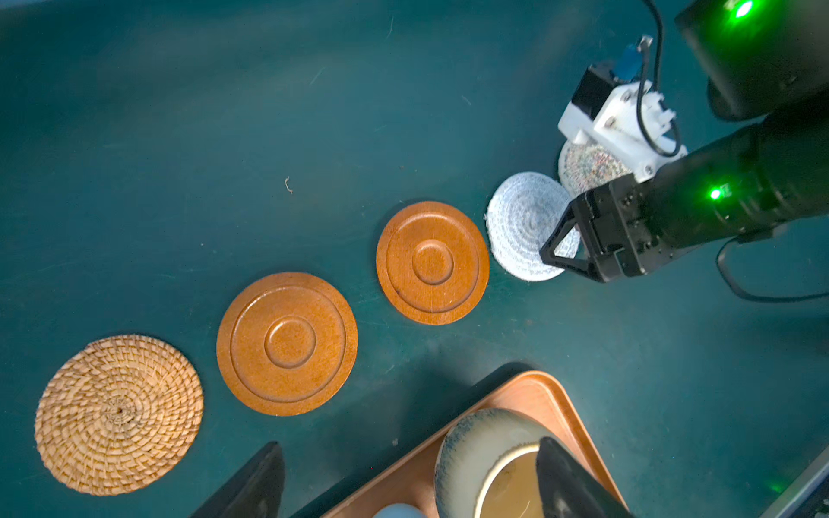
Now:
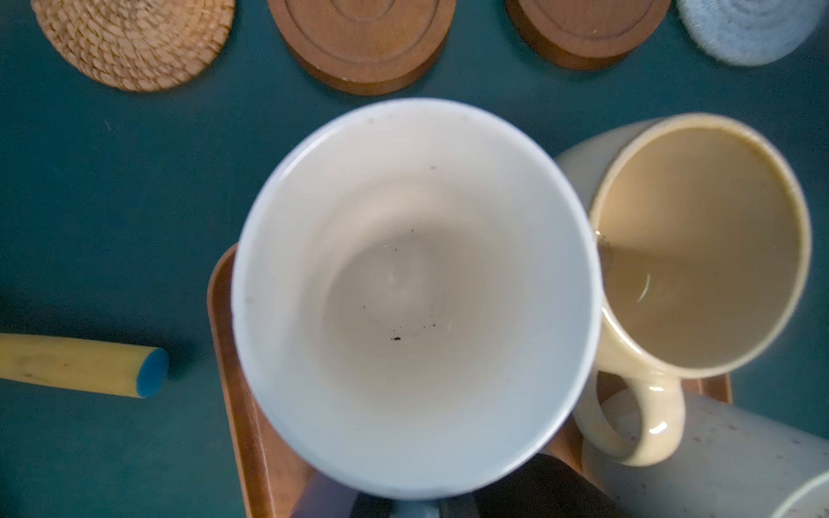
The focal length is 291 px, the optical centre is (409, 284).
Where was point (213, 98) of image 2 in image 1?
[201, 463]
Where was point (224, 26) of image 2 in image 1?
[199, 411]
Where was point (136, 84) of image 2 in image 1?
[140, 484]
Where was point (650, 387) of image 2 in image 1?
out of view
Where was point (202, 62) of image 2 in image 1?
[188, 444]
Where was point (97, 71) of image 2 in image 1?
[108, 489]
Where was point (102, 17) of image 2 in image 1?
[104, 447]
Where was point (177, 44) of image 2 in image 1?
[166, 440]
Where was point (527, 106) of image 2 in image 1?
[426, 363]
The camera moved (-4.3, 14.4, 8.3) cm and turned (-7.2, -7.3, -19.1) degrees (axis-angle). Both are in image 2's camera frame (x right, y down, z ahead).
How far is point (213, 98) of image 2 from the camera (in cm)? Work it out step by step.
Same point in image 1: (201, 463)
Lens distortion: small, but non-square pixels can throw off triangulation
Estimated depth ≈ 16.9 cm
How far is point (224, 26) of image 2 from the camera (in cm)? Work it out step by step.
Same point in image 1: (199, 411)
Lens distortion: small, but non-square pixels can throw off triangulation
Estimated depth ≈ 16.4 cm
